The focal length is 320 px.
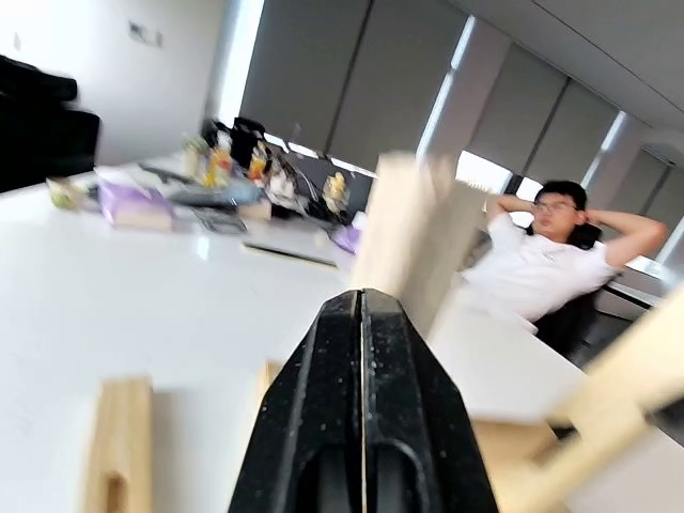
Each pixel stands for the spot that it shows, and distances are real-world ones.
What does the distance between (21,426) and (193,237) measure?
1.598ft

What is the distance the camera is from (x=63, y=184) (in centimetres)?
55.6

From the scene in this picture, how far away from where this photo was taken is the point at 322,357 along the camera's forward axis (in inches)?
2.58

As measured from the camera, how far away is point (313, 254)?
81.0 cm

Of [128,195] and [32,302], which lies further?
[128,195]

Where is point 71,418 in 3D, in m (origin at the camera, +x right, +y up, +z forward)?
(-0.204, -0.102, 0.233)

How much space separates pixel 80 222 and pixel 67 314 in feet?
1.001

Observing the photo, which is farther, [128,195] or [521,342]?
[521,342]

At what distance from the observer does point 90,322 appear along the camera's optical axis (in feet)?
1.088

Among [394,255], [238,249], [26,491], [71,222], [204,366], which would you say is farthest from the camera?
[238,249]

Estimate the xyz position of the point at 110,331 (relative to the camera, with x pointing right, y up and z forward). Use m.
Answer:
(-0.245, -0.055, 0.328)

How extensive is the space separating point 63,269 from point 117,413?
0.282 meters

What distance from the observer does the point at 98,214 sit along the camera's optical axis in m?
0.606

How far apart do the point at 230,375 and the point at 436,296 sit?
0.904ft

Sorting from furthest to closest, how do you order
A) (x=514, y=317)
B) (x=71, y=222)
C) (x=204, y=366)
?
(x=514, y=317) > (x=71, y=222) > (x=204, y=366)

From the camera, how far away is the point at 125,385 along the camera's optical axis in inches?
9.89

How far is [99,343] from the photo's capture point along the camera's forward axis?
12.16 inches

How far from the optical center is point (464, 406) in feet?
0.195

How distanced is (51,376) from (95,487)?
0.130 m

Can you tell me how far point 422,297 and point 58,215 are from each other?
686mm

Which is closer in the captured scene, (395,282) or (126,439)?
(395,282)

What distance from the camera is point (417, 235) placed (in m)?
0.104

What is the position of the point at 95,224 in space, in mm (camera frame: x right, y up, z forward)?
(-443, 90, 560)
